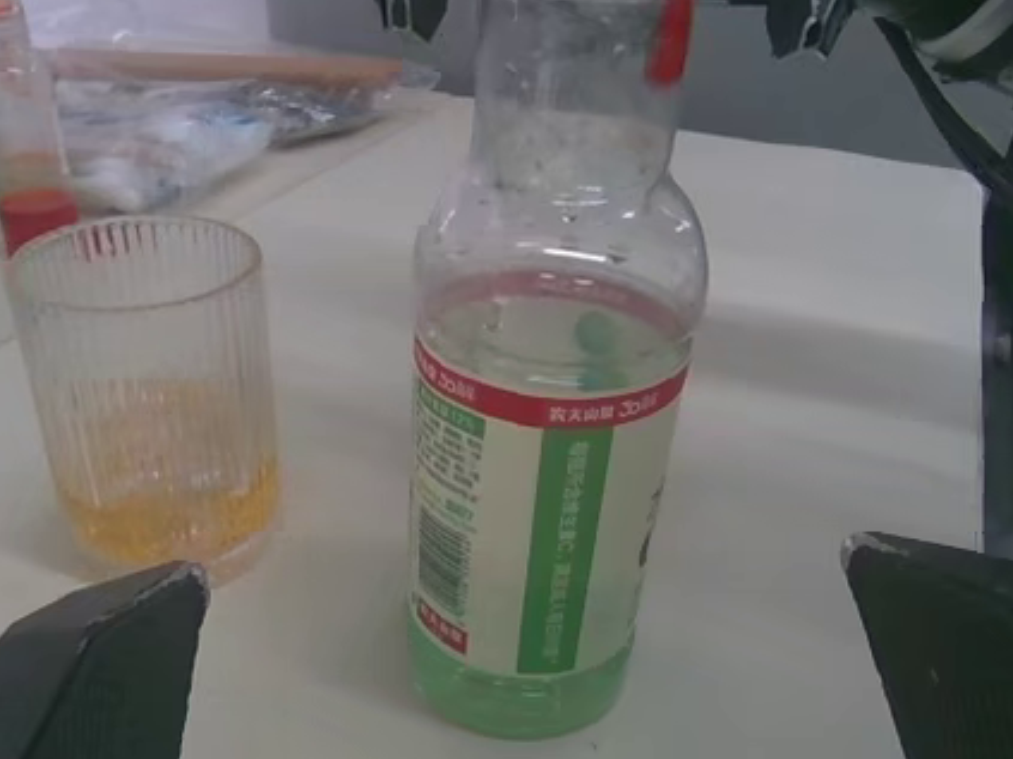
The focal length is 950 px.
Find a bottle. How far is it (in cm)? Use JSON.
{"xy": [561, 254], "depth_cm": 19.2}
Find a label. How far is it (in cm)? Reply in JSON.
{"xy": [532, 506], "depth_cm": 21.1}
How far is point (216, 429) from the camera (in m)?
0.27
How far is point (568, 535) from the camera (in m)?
0.21
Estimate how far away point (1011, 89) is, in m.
0.31
